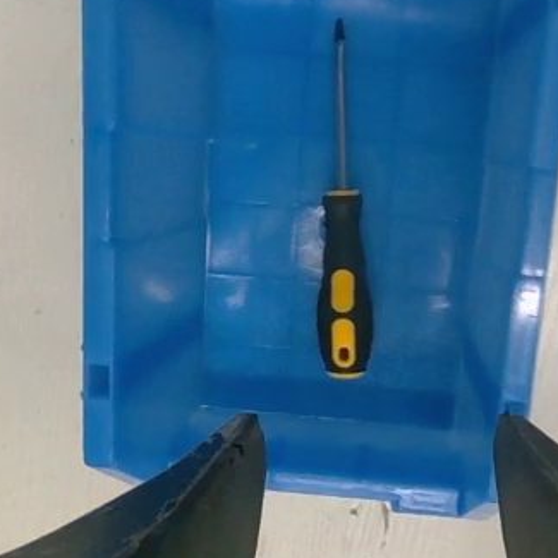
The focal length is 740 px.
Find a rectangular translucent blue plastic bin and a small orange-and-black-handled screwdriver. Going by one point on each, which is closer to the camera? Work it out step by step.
Rectangular translucent blue plastic bin: at (110, 229), depth: about 23.9 cm
Small orange-and-black-handled screwdriver: at (342, 273), depth: about 32.8 cm
Depths: 23.9 < 32.8
Answer: rectangular translucent blue plastic bin
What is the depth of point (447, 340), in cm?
35.6
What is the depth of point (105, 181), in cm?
23.4
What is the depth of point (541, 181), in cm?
23.3
